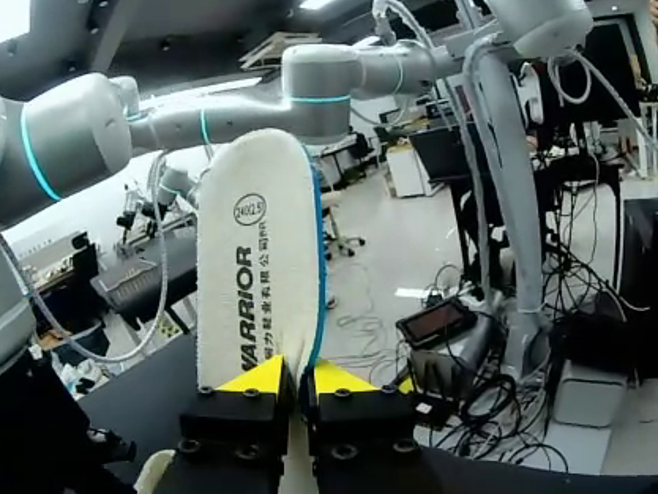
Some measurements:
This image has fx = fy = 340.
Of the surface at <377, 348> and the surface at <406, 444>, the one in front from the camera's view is the surface at <406, 444>.
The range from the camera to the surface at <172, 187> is one hundred thirty-seven centimetres.
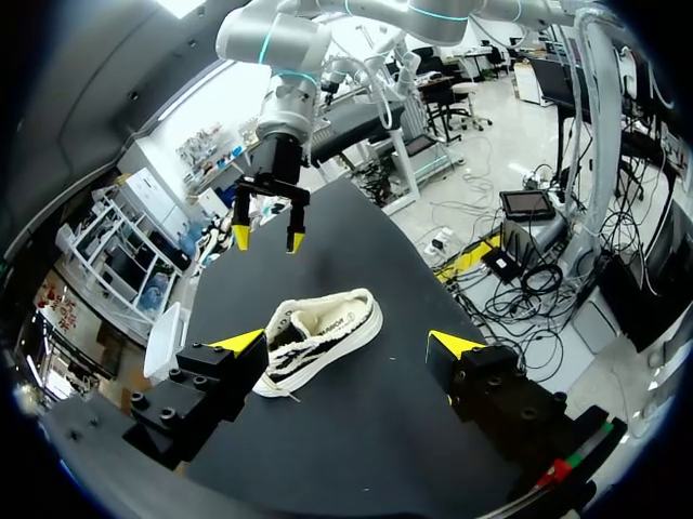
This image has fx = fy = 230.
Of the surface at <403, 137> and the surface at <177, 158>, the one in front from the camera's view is the surface at <403, 137>.
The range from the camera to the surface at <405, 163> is one hundred fifty centimetres.
